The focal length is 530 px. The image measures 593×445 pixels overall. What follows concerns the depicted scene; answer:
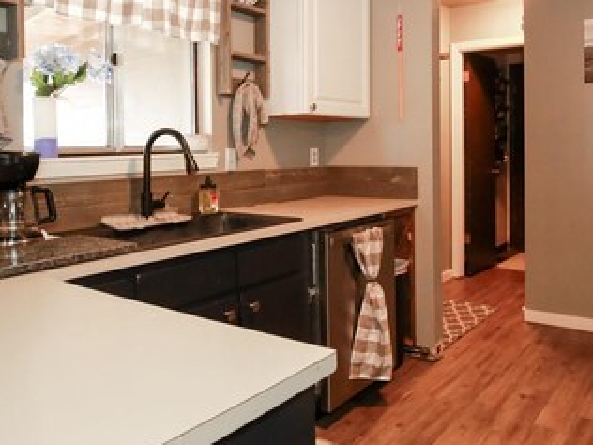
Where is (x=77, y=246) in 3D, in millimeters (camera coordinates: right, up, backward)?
(-631, -61, -1580)

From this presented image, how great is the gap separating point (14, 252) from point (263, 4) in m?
1.77

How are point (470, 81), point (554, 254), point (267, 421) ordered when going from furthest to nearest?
point (470, 81) → point (554, 254) → point (267, 421)

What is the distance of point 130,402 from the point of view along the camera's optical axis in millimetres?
679

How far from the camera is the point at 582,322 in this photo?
3387 mm

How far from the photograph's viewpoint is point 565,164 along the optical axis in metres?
3.32

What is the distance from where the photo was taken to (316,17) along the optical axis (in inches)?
102

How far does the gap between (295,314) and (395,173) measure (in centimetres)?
117

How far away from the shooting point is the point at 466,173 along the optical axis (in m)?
4.48

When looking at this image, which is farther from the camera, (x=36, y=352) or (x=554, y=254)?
(x=554, y=254)

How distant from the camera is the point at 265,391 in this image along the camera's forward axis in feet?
2.35

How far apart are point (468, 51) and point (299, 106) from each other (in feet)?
7.84

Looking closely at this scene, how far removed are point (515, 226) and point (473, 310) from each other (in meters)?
2.28

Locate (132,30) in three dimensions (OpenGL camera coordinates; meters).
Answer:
(-0.73, 0.86, -2.30)

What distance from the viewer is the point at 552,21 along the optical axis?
10.5 ft

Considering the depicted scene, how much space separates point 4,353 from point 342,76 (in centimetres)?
227

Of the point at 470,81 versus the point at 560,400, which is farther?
the point at 470,81

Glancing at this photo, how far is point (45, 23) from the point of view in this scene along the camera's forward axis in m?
2.03

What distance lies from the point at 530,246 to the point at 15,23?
3193mm

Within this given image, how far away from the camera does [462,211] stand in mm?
4515

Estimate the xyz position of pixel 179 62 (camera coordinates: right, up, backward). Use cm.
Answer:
(-57, 78, -251)

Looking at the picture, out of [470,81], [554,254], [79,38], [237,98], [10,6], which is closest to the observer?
[10,6]

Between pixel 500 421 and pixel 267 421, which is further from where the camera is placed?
pixel 500 421
